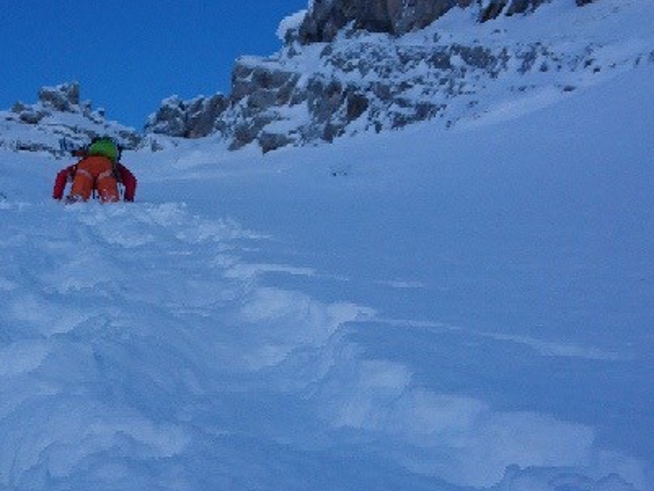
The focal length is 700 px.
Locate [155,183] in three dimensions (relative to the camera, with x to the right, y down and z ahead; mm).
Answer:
(-5125, -1894, 20736)

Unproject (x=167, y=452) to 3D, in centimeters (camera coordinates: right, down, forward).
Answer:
(-46, 61, 201)

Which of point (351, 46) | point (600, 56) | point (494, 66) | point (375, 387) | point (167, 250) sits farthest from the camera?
point (351, 46)

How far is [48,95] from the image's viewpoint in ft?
206

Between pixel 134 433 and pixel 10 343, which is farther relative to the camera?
pixel 10 343

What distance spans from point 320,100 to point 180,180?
697cm

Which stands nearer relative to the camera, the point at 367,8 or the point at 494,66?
the point at 494,66

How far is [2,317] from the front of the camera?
317 centimetres

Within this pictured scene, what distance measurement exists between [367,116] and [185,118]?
32.6m

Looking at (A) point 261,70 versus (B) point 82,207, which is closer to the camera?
(B) point 82,207

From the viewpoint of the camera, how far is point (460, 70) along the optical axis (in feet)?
71.4

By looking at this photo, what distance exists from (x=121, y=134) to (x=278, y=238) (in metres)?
57.4

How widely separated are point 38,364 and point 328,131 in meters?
23.1

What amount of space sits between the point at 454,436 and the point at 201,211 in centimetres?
758

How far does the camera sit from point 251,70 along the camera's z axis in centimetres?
3329

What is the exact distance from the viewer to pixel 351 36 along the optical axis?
3866 centimetres

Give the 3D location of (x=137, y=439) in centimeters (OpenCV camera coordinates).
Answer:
(-56, 59, 204)

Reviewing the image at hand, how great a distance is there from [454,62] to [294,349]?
812 inches

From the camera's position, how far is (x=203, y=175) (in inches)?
959

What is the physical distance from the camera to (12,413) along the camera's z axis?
7.13 feet

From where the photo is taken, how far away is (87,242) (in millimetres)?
5784

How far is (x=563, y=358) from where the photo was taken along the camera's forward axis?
2674mm

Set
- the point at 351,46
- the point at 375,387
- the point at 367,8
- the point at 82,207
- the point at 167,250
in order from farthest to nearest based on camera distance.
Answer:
the point at 367,8, the point at 351,46, the point at 82,207, the point at 167,250, the point at 375,387
